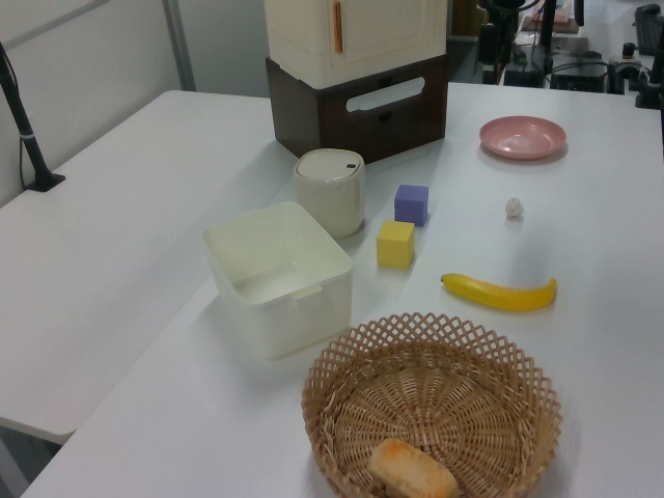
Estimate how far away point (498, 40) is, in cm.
102.3
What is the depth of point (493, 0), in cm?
97.7
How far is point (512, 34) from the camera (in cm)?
106.5
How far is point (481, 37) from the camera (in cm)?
98.6
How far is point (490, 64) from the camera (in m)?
1.018
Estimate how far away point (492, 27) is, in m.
0.972
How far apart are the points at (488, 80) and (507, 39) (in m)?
0.106
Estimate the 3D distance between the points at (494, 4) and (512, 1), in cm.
2.6
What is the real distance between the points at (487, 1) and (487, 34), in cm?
5.3
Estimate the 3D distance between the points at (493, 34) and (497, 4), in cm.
4.8
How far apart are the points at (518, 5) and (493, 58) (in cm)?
8.7
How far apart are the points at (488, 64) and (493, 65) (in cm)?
0.8
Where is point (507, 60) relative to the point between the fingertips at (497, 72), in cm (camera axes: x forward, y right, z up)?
2.4, 2.4, 2.7
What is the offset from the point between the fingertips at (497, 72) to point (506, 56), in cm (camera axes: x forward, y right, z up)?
2.1, 2.2, 3.3
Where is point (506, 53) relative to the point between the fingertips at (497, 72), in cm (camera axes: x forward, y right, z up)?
1.8, 2.1, 3.7
